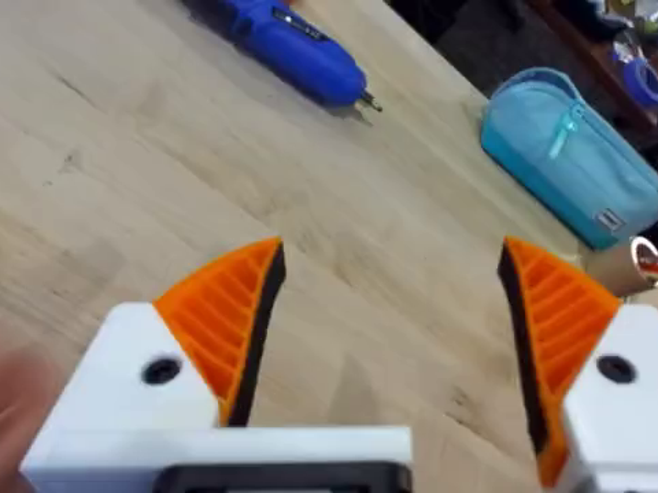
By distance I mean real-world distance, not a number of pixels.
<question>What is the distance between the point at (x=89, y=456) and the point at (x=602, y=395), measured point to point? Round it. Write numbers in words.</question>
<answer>Ten centimetres.</answer>
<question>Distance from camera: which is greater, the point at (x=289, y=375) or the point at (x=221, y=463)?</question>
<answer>The point at (x=289, y=375).</answer>
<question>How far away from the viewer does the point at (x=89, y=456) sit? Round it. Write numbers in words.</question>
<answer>Ten centimetres.</answer>
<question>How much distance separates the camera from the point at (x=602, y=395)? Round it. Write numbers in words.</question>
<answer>Eleven centimetres.</answer>
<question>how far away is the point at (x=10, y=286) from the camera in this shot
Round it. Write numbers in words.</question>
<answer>Fifteen centimetres.</answer>
